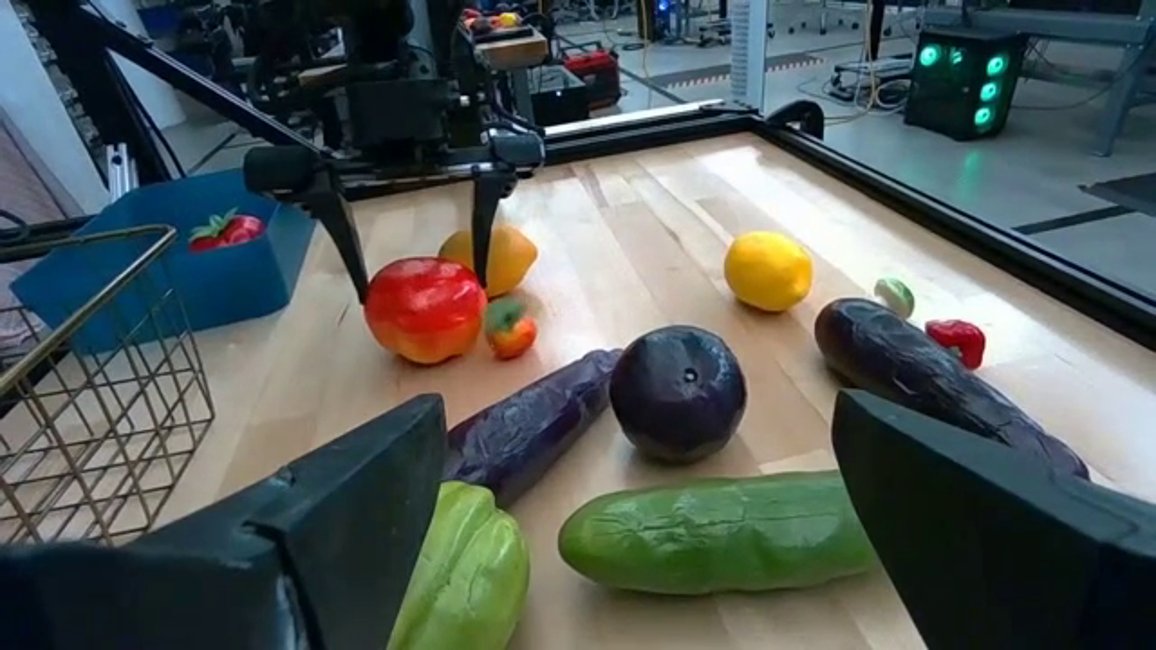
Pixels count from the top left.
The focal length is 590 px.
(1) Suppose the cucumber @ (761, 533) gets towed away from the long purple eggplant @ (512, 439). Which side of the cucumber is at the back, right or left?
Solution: left
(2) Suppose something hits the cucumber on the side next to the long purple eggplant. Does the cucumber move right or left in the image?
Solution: right
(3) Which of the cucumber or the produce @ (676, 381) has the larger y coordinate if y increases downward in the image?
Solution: the cucumber
